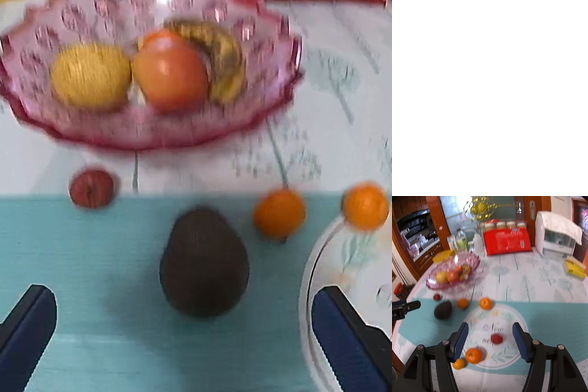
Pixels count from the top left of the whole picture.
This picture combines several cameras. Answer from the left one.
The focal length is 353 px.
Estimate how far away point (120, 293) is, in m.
0.243
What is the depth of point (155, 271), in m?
0.252
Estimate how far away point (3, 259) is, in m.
0.248
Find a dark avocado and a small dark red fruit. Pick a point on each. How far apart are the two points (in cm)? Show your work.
Dark avocado: at (203, 263), depth: about 20.4 cm
Small dark red fruit: at (93, 188), depth: about 25.5 cm
Difference in the image plane: about 8.9 cm
Depth difference = 25.5 - 20.4 = 5.1 cm
Total distance = sqrt(difference in the image plane^2 + depth difference^2) = sqrt(8.9^2 + 5.1^2) = 10.3 cm
